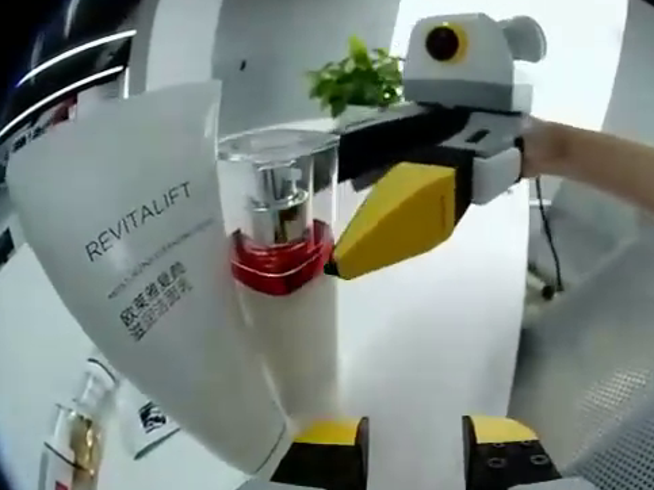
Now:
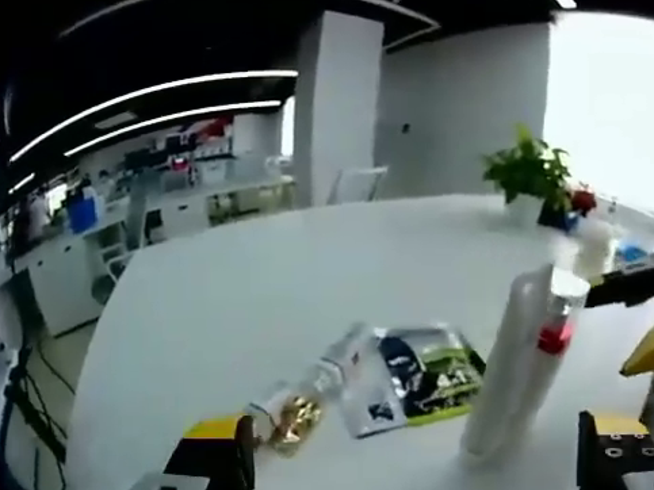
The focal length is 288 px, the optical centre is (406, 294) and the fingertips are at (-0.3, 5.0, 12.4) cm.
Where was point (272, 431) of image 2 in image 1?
[72, 470]
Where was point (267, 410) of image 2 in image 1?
[55, 448]
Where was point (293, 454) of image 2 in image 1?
out of view
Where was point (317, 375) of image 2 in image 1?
[85, 385]
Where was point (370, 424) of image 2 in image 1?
[145, 435]
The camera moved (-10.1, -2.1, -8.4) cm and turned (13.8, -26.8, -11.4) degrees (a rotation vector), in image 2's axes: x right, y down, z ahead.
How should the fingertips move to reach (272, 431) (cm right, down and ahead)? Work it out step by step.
Match in image 1: (72, 470)
Lens distortion: too large to triangulate
Estimated depth: about 22.4 cm
Right of the camera: about -12.4 cm
Down from the camera: about 12.7 cm
Offset = (right, down, depth) - fingertips = (-12.4, 12.7, 22.4) - (-0.3, 5.0, 12.4) = (-12.1, 7.7, 10.0) cm
Between the fingers? no
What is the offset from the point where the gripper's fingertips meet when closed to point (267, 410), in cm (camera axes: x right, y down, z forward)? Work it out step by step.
Match in image 1: (55, 448)
Lens distortion: too large to triangulate
Estimated depth: about 22.4 cm
Right of the camera: about -12.6 cm
Down from the camera: about 10.6 cm
Offset = (right, down, depth) - fingertips = (-12.6, 10.6, 22.4) - (-0.3, 5.0, 12.4) = (-12.3, 5.6, 10.0) cm
Between the fingers? no
